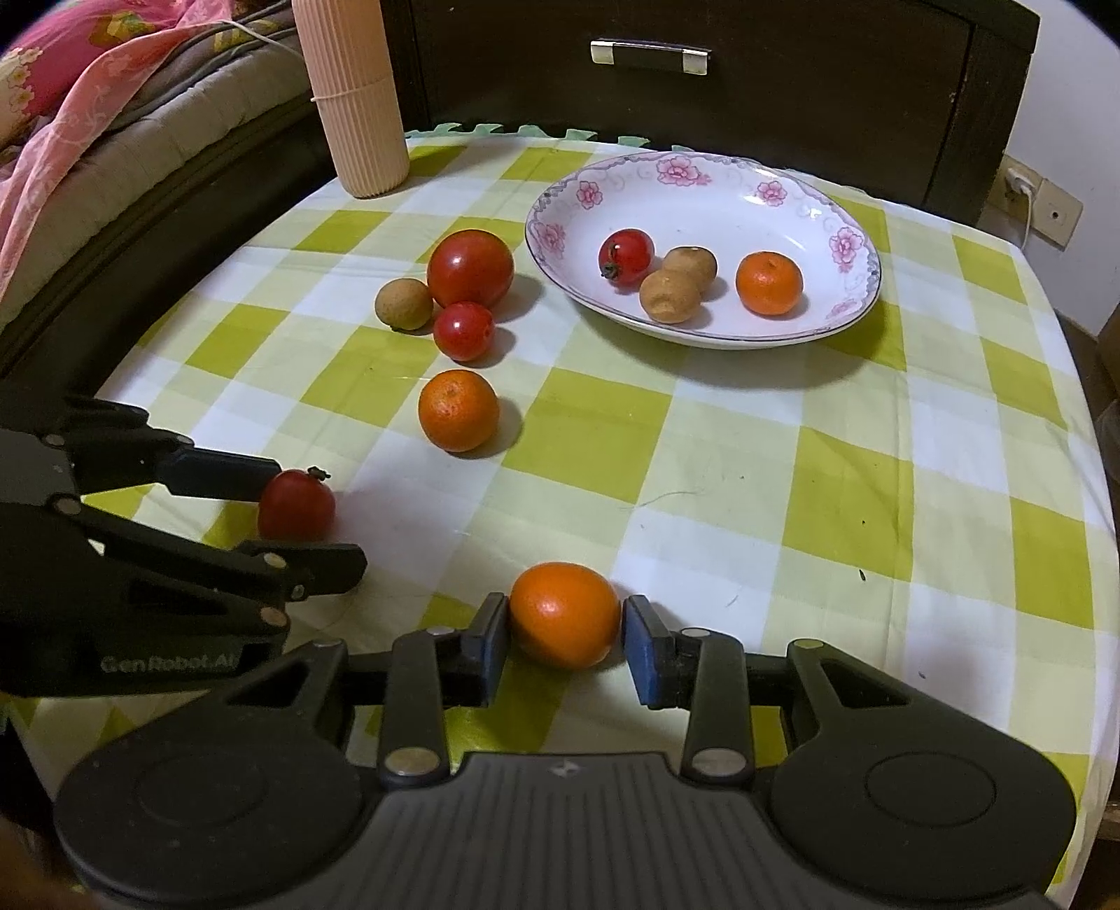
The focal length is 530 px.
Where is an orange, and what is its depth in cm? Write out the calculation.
Location: (564, 614)
Endpoints: (556, 667), (571, 563)
Apparent size = √((571 − 556)² + (667 − 563)²) = 105 px
True size ≈ 2.8 cm
Depth = focal length × true size ÷ apparent size = 530 × 2.8 ÷ 105 = 14.1 cm
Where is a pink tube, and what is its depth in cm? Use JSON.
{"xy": [354, 92], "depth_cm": 25.9}
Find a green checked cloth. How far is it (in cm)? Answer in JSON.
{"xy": [876, 491], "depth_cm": 18.6}
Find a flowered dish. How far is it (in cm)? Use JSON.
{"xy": [806, 190], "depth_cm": 25.3}
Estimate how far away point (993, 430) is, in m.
0.194
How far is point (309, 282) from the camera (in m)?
0.285
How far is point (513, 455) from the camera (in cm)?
21.0
